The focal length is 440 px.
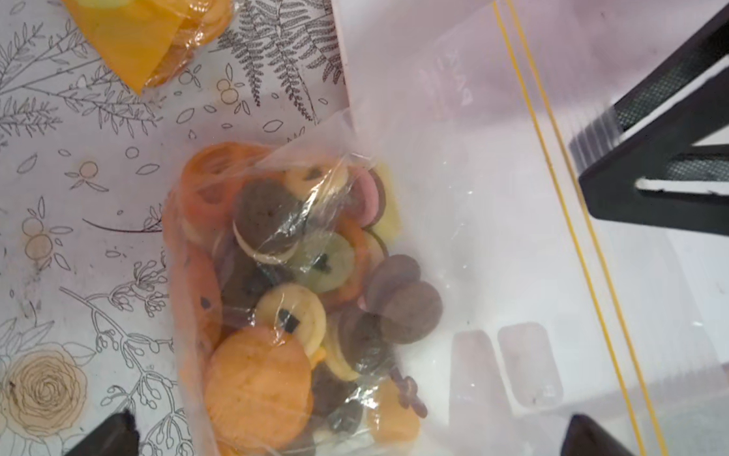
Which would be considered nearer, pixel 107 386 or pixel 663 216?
pixel 663 216

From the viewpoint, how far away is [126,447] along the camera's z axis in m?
0.092

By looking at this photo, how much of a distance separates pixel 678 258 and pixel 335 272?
0.630 ft

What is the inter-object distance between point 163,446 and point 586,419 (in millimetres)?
197

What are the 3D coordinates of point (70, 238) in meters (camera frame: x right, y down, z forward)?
(-0.144, 0.004, 0.213)

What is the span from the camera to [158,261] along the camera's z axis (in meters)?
0.217

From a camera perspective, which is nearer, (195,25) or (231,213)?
(231,213)

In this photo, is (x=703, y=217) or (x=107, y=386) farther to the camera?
(x=107, y=386)

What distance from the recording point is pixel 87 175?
213mm

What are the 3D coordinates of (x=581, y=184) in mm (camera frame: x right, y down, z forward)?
(78, -15, 158)

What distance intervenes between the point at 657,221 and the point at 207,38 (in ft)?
0.656

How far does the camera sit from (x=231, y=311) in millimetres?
169

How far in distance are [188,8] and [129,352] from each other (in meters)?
0.156

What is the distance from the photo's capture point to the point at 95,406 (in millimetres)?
215

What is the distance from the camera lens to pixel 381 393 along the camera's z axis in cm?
18.1

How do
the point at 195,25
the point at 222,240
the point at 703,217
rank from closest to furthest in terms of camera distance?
the point at 703,217, the point at 222,240, the point at 195,25

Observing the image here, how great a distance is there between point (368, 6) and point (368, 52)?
2.4cm

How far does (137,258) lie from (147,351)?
0.043 m

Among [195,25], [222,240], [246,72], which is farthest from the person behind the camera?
[246,72]

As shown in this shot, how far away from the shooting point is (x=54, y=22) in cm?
21.1

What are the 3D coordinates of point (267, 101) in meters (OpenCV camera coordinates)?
(-0.051, -0.062, 0.222)

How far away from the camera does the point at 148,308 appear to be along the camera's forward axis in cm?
21.7

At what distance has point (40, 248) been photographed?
0.211 meters
